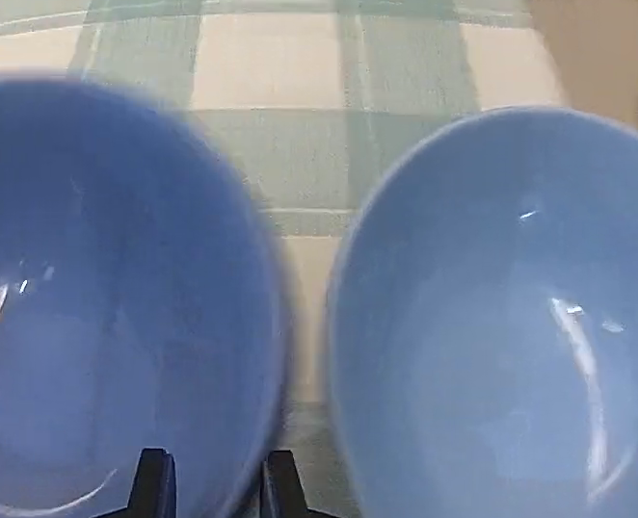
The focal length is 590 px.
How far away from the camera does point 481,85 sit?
347 mm

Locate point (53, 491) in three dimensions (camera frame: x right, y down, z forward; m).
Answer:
(-0.092, 0.081, 0.181)

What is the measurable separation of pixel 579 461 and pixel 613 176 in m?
0.119

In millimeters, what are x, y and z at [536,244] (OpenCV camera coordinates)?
(93, -8, 242)

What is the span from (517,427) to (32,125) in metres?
0.220

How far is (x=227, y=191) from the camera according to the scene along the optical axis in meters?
0.154

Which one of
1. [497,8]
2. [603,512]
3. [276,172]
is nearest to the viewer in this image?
[603,512]

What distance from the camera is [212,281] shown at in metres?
0.170

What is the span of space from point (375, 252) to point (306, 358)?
0.305ft

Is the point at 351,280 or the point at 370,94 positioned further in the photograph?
the point at 370,94

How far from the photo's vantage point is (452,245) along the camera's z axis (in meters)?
0.228

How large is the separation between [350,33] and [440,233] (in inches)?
7.44

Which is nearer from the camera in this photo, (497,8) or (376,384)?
(376,384)

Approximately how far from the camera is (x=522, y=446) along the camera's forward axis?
232mm

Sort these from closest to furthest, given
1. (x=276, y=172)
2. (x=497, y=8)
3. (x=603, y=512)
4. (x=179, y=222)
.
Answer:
(x=179, y=222) → (x=603, y=512) → (x=276, y=172) → (x=497, y=8)

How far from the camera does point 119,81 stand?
1.055 ft

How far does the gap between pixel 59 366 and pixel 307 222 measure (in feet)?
0.477

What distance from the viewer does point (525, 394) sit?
0.790ft

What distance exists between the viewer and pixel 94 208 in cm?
18.8

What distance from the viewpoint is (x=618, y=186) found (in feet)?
0.721

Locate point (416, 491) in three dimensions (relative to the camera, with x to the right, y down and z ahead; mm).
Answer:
(39, 86, 211)

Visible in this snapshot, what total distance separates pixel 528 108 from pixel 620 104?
100.6 cm

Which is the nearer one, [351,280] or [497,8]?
[351,280]
